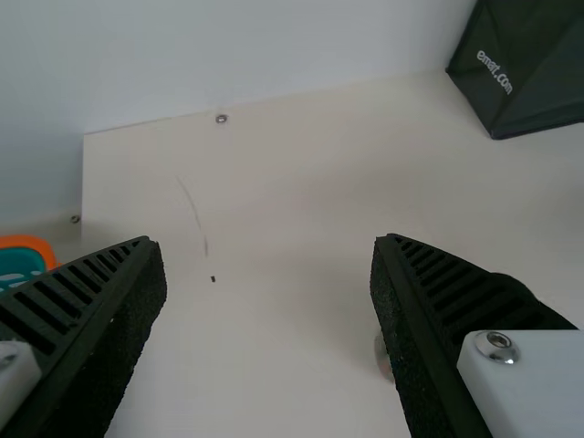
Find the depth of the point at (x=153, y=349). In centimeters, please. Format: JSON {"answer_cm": 32.1}
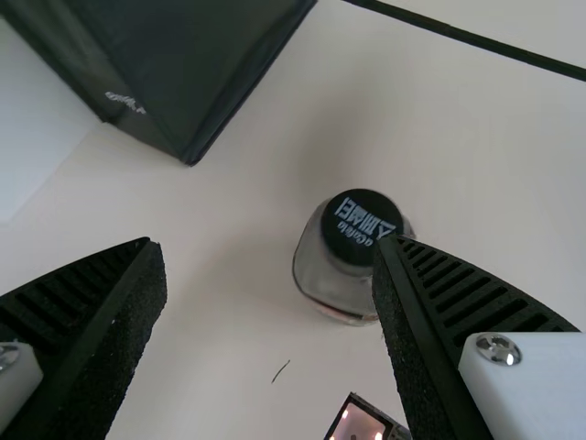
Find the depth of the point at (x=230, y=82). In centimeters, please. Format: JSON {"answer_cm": 36.3}
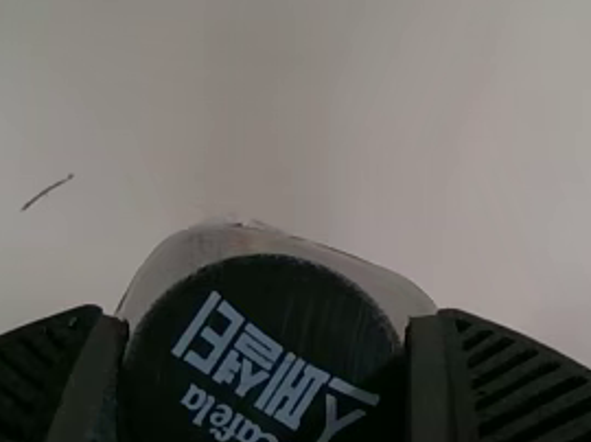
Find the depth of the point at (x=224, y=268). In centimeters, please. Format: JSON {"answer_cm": 11.8}
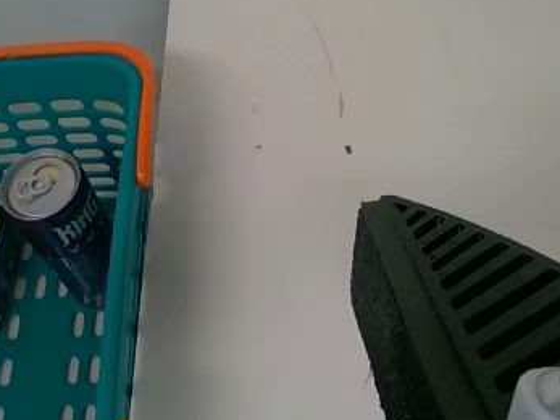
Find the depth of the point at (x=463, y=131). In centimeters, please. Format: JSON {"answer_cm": 41.6}
